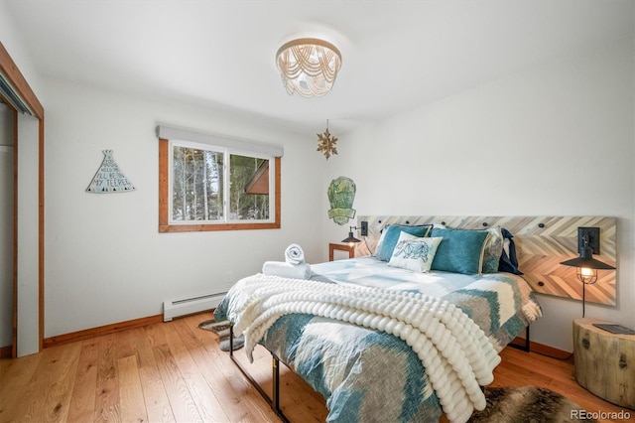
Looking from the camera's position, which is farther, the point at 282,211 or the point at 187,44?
the point at 282,211

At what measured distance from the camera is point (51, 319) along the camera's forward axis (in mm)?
2322

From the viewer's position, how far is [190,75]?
2338 mm

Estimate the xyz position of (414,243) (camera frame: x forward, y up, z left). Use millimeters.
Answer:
(2357, -290, -870)

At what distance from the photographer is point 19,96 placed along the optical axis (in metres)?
1.84

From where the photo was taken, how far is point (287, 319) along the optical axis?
138 cm

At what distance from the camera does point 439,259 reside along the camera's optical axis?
2248mm

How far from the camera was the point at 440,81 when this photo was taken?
245 centimetres

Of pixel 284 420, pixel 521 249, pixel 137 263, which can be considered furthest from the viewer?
pixel 137 263

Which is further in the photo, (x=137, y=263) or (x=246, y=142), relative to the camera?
(x=246, y=142)

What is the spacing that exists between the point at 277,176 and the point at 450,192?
2240mm

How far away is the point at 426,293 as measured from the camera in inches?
63.4

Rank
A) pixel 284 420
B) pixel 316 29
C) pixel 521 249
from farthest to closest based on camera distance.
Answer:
pixel 521 249
pixel 316 29
pixel 284 420

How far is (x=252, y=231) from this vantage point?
3518 mm

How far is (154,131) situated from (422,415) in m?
3.28

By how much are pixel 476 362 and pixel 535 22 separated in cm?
210

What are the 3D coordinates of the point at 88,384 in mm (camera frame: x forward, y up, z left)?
(1757, -1160, 1532)

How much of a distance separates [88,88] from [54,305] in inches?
79.6

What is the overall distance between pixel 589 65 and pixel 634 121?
0.55 meters

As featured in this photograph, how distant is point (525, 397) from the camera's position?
5.22ft

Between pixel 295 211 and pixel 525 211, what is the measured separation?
107 inches

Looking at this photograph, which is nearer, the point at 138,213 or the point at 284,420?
the point at 284,420

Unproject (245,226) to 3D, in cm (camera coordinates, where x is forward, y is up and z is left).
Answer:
(346, -20, 95)
